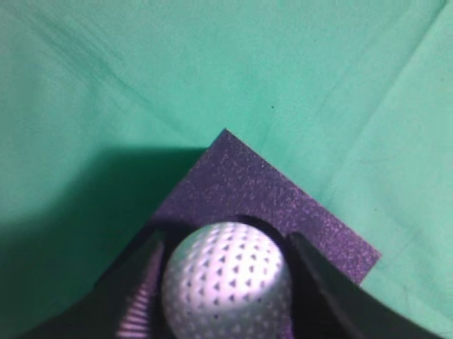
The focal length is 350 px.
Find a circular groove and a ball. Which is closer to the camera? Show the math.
Circular groove: at (259, 221), depth ≈ 13.9 cm
Ball: at (226, 280), depth ≈ 8.8 cm
Depths: 8.8 < 13.9
Closer to the camera: ball
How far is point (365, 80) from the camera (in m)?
0.231
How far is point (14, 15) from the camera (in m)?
0.241
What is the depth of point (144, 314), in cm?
7.5
